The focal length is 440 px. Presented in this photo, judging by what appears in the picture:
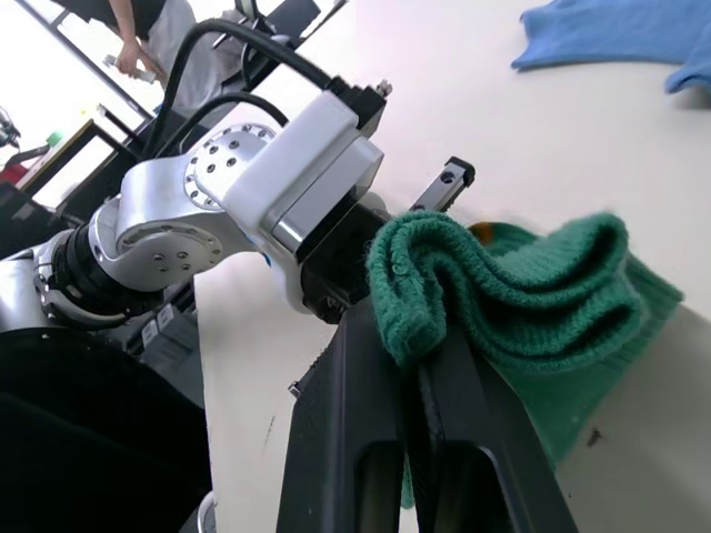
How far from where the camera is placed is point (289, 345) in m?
0.253

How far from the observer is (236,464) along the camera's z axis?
0.226m

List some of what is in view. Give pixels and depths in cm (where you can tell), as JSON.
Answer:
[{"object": "person", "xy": [150, 33]}, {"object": "blue socks", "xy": [623, 33], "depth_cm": 24.7}]

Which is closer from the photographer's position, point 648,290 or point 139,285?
point 648,290

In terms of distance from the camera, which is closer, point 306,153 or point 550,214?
point 306,153

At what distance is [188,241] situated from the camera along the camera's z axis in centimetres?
23.7

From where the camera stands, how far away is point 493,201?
0.740 ft

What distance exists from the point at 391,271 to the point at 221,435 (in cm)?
20.8

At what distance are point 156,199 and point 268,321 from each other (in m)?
0.098

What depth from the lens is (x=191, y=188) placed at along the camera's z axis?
22.7 centimetres

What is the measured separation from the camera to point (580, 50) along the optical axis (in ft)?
0.850

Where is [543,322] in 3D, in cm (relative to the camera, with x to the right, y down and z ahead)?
(3.5, 1.1, 8.1)

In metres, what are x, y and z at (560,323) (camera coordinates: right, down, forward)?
(0.038, 0.011, 0.080)

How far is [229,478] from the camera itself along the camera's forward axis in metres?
0.223

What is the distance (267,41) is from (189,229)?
0.111m

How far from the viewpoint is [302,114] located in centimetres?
13.4

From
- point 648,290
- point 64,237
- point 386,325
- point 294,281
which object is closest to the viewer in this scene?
point 386,325
